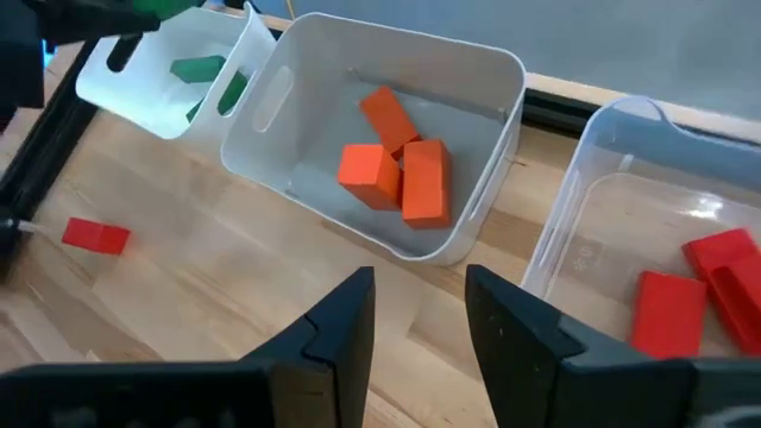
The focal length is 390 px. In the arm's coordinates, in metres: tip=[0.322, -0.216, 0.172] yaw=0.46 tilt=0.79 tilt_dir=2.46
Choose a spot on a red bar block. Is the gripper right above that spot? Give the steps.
Red bar block: pixel (725, 247)
Spot straight below the gripper: (502, 324)
Gap right in the picture ≈ 0.129 m
Gap up in the picture ≈ 0.038 m
Picture right, in the arm's axes = (cos(yaw), sin(yaw)) = (cos(0.46), sin(0.46)) = (0.896, 0.444)
Picture up, in the arm's axes = (-sin(yaw), cos(yaw)) = (-0.444, 0.896)
Move = gap right · picture right + gap up · picture up = 0.129 · (0.896, 0.444) + 0.038 · (-0.444, 0.896) = (0.099, 0.091) m
New position = tip + move = (0.322, -0.216) + (0.099, 0.091) = (0.421, -0.125) m
Length of the move = √(0.099² + 0.091²) = 0.134 m
Lined up (within 0.02 m)? 0.134 ≥ 0.02, so no
